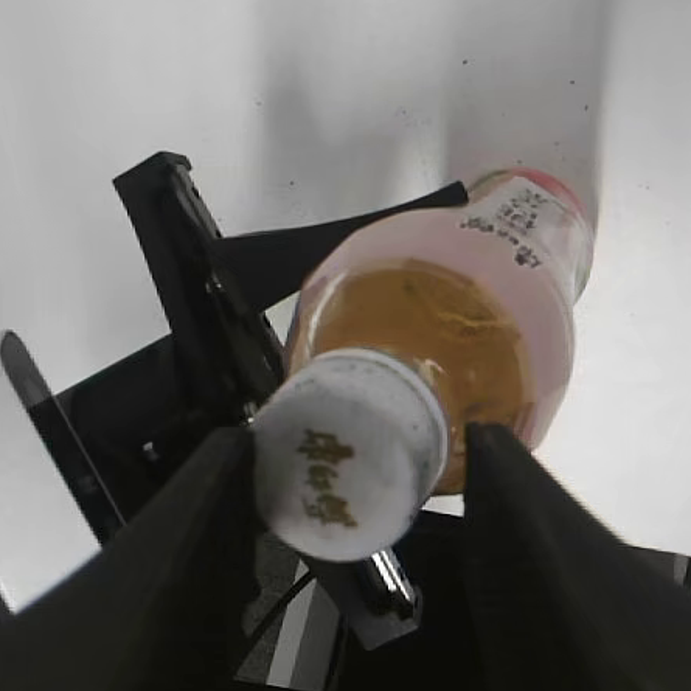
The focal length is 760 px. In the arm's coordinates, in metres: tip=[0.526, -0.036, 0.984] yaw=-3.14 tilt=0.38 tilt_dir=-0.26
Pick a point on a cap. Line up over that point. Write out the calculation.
Cap: at (350, 474)
Spot straight below the gripper: (359, 484)
Offset right in the picture ≈ 0.003 m
Offset up in the picture ≈ 0.010 m
Picture right, in the arm's axes = (cos(yaw), sin(yaw)) = (cos(-3.14), sin(-3.14)) = (-1.000, -0.002)
Picture up, in the arm's axes = (-sin(yaw), cos(yaw)) = (0.002, -1.000)
Move = offset right × picture right + offset up × picture up = 0.003 × (-1.000, -0.002) + 0.010 × (0.002, -1.000) = (-0.003, -0.010) m
Target = tip + move = (0.526, -0.036) + (-0.003, -0.010) = (0.523, -0.046) m
Length of the move = √((-0.003)² + (-0.010)²) = 0.010 m
Lined up before moving (within 0.02 m)? 0.010 < 0.02, so yes
